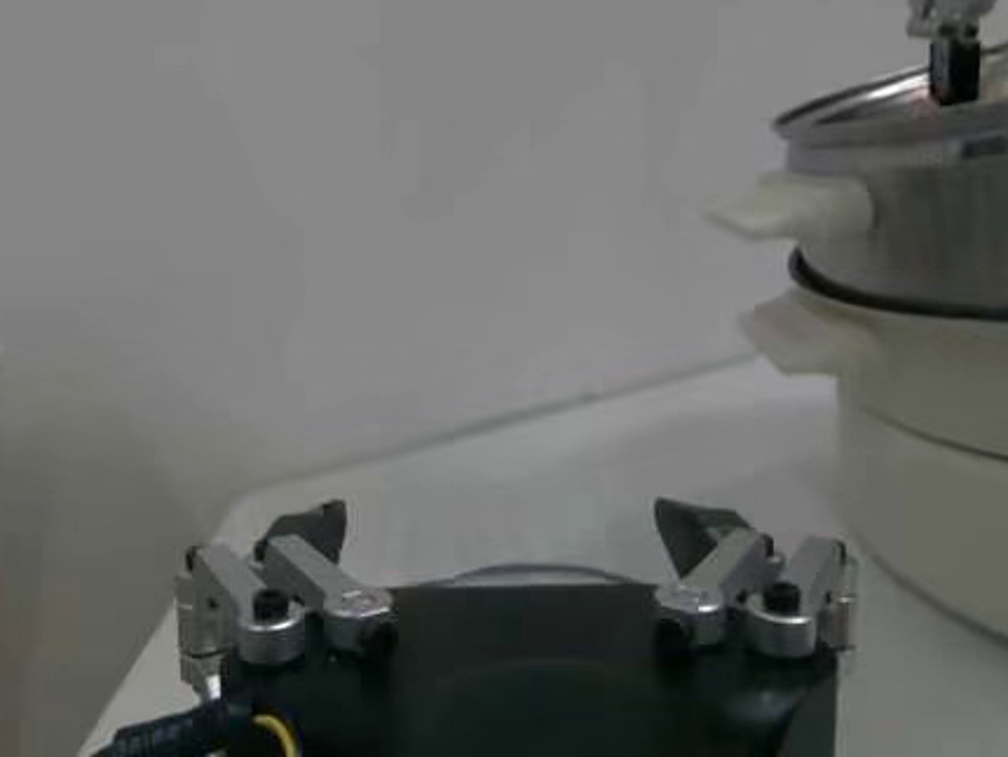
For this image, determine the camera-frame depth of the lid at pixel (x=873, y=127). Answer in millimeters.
273 mm
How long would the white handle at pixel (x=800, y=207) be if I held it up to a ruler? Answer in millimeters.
52 mm
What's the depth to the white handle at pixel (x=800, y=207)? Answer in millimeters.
297 mm
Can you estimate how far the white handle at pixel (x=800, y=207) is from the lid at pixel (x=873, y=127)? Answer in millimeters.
38 mm
